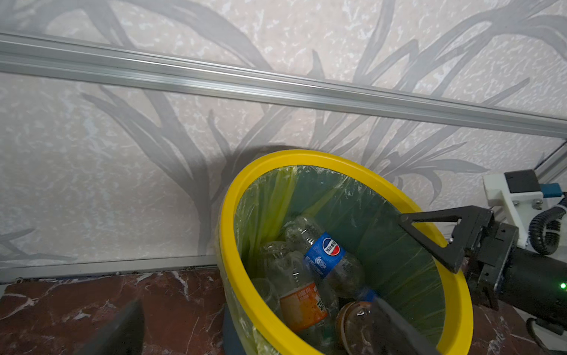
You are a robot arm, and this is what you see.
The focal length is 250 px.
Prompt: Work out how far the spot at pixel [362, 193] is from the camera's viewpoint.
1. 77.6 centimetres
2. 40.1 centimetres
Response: 2

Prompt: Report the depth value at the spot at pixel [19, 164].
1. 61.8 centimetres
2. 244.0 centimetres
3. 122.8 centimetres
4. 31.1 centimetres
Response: 4

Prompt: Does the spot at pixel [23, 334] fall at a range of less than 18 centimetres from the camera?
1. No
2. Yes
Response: 1

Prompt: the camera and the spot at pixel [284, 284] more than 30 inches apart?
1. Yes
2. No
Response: 2

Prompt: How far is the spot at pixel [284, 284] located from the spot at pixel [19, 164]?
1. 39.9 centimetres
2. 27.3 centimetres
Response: 1

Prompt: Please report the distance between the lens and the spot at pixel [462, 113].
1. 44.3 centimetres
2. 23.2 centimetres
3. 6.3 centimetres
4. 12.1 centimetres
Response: 1

